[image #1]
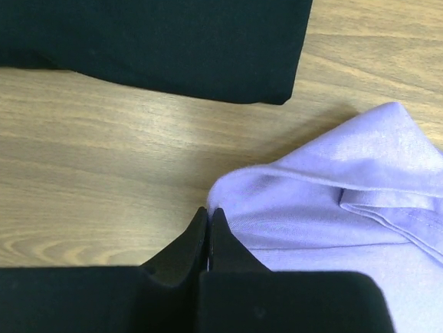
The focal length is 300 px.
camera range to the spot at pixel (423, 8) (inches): 7.6
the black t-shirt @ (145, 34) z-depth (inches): 6.7
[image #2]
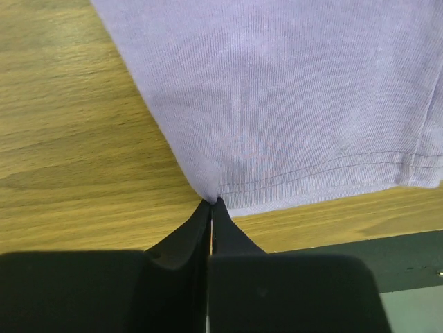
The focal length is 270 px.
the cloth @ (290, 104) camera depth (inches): 4.1
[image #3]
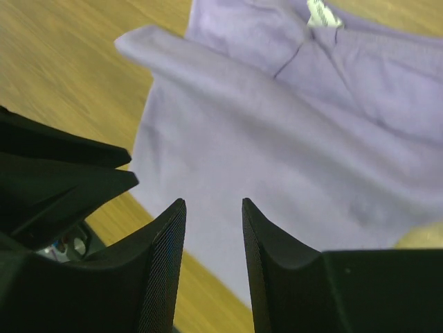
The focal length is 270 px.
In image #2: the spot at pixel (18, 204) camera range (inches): 5.5
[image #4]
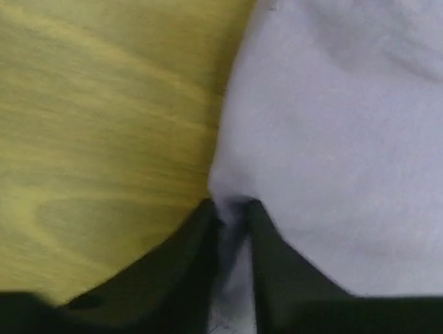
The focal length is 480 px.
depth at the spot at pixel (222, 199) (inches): 5.9
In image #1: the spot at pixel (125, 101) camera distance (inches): 7.7
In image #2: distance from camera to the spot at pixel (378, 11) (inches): 3.3
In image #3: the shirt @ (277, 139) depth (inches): 8.7
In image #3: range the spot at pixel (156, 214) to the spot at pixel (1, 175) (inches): 7.9
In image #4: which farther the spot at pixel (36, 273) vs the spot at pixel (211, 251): spot at pixel (36, 273)
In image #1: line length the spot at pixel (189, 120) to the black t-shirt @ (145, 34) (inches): 2.2
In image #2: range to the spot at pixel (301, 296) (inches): 1.2
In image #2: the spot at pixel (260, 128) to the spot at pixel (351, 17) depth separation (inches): 1.1
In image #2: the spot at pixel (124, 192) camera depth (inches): 5.5
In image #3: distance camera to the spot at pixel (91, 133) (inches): 14.3
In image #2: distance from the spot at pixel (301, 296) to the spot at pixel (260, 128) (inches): 3.5
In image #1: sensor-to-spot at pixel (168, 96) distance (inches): 7.7
